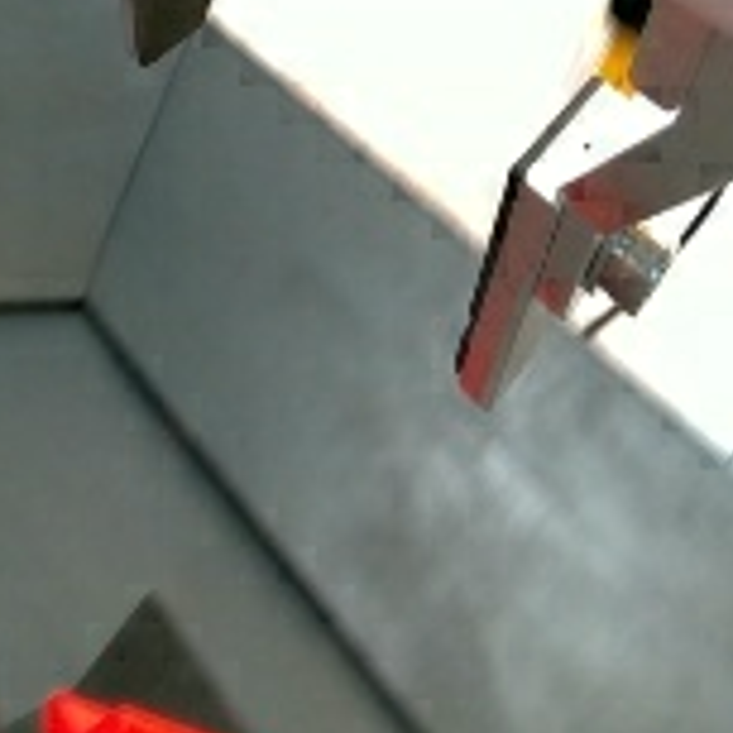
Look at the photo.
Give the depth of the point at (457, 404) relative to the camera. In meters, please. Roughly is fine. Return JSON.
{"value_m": 0.45}
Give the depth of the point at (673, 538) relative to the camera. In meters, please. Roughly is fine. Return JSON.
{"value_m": 0.42}
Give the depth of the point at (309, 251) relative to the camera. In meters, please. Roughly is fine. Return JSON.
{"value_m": 0.50}
